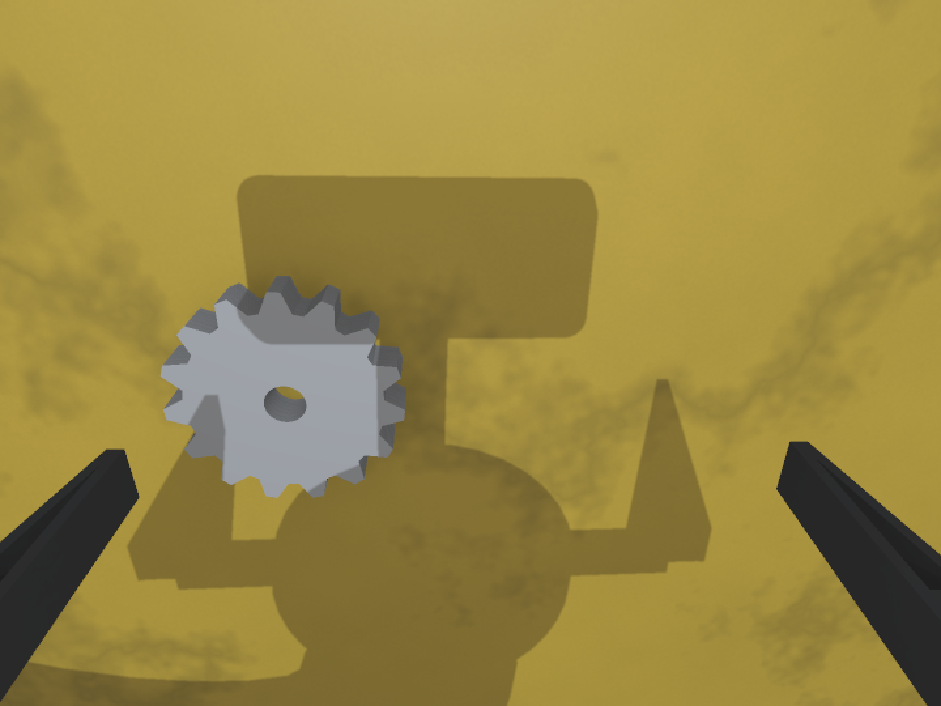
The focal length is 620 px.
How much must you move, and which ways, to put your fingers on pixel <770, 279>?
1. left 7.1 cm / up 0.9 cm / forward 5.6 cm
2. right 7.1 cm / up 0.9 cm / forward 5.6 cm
2
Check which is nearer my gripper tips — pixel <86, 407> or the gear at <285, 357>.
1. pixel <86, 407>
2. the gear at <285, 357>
2
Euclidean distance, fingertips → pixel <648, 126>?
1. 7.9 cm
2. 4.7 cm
1
